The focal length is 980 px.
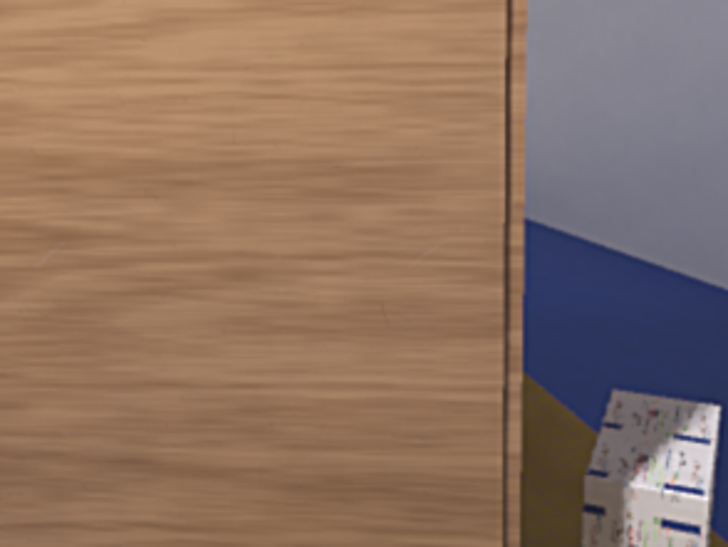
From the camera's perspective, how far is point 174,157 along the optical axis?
410mm

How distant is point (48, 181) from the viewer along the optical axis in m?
0.421

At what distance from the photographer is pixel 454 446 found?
1.477 ft

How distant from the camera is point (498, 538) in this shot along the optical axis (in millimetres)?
467

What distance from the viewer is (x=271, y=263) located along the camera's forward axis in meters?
0.425

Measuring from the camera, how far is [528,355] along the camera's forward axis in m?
2.860

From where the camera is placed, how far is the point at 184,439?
1.525 feet
